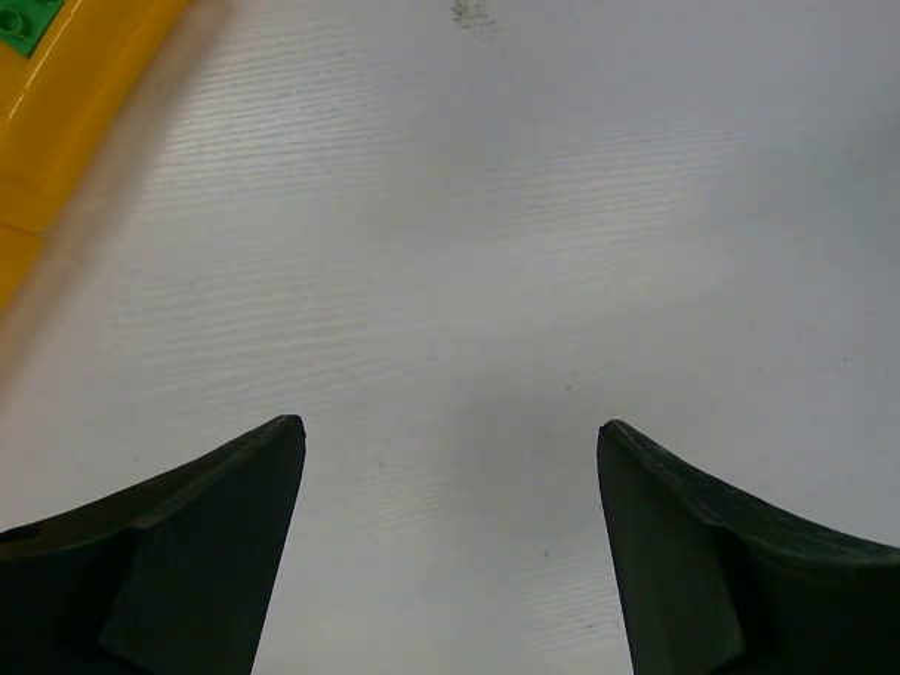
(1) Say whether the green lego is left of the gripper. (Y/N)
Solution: Y
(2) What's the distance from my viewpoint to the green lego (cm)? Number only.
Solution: 21.0
